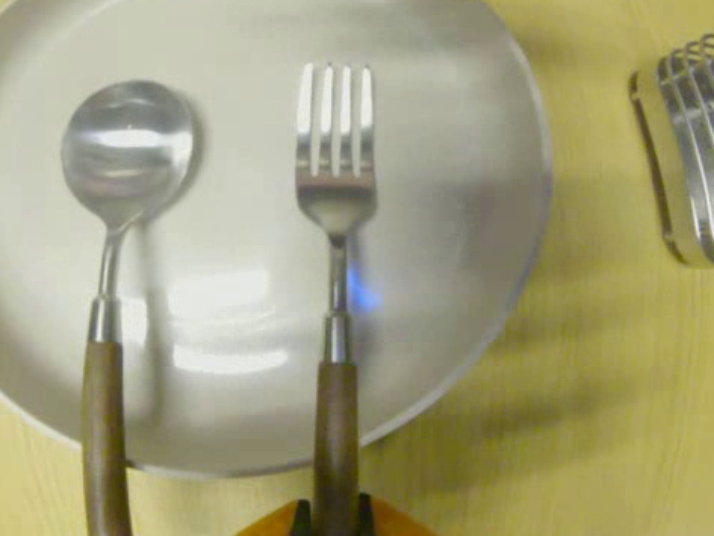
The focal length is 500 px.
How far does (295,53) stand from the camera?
15.6 centimetres

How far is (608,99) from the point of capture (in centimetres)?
18.0

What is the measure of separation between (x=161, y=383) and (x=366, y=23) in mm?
157

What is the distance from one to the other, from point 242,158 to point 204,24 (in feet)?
0.20

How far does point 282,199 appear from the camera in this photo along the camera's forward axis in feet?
0.51

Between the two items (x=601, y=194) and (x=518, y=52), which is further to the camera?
(x=601, y=194)

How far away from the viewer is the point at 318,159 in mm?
155

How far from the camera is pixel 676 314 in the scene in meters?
0.17

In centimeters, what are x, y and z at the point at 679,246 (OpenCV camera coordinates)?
(12.6, -1.4, 16.6)

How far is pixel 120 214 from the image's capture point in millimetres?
141

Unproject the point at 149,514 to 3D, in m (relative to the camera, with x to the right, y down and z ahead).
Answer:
(-0.077, 0.101, 0.149)

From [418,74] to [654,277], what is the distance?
4.99 inches

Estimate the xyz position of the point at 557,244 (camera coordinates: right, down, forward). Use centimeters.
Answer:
(7.3, -1.1, 17.1)

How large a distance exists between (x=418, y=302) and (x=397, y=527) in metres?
0.08

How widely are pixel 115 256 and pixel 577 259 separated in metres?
0.16

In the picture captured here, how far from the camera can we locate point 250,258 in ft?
0.51

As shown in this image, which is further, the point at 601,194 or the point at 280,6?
the point at 601,194

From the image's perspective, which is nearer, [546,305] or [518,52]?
[518,52]

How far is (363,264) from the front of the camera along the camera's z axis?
0.15m

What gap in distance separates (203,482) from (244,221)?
104 mm

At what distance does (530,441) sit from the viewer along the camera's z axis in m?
0.16
